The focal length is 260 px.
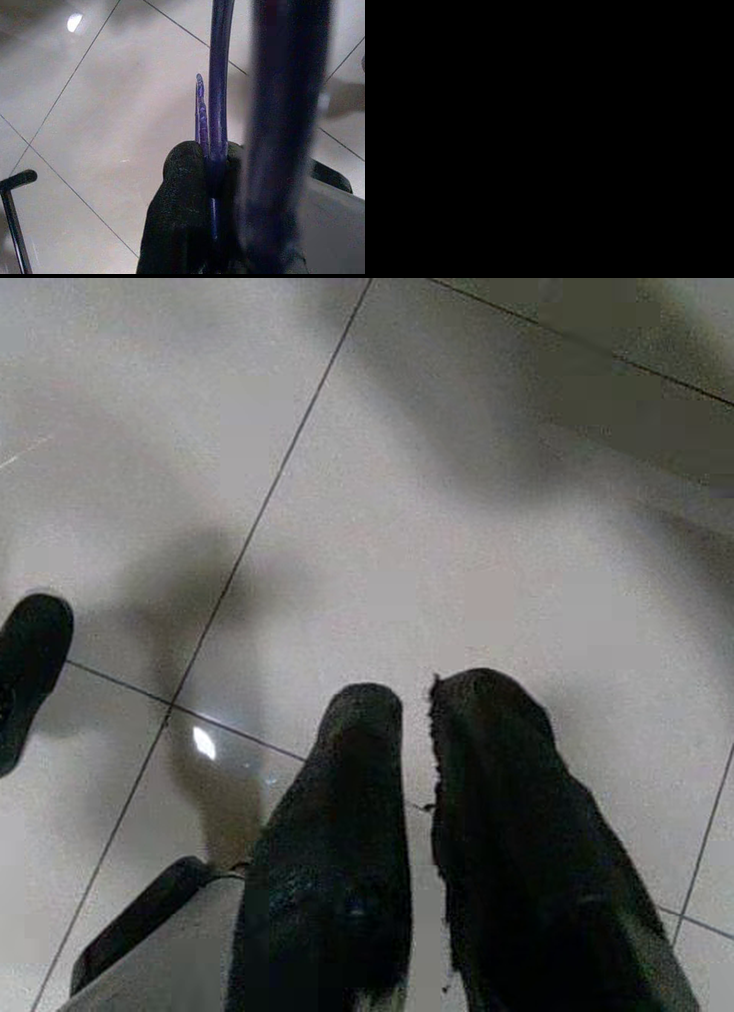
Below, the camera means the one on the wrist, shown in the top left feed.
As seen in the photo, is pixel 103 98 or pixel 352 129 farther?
pixel 103 98

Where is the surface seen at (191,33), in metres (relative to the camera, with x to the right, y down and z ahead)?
(0.022, -0.265, 0.657)

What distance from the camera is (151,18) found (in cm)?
69.3

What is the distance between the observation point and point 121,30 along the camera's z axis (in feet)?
2.367

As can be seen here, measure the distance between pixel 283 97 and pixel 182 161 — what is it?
0.045m

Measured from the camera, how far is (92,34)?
0.757 meters

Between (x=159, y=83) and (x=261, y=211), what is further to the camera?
(x=159, y=83)

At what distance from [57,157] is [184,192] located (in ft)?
2.731

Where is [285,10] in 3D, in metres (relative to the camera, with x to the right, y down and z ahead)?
(0.035, -0.043, 0.085)

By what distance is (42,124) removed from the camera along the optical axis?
0.818 metres

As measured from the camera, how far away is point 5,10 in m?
0.884

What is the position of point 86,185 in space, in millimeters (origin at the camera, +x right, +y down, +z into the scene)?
(-286, 144, 765)

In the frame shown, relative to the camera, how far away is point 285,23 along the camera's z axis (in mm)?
87

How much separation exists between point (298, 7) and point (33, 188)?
937mm

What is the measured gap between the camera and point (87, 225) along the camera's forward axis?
769mm

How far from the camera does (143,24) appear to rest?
699 mm

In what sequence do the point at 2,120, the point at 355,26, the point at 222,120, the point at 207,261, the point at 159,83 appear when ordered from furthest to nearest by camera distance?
the point at 2,120
the point at 159,83
the point at 355,26
the point at 222,120
the point at 207,261

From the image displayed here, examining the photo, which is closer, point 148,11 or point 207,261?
point 207,261

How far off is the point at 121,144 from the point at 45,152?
27.7 centimetres

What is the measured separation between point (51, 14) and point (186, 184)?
951mm

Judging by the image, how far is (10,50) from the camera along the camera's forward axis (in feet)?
2.879

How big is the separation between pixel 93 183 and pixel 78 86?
29.5 centimetres

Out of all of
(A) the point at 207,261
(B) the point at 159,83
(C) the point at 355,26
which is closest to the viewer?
(A) the point at 207,261
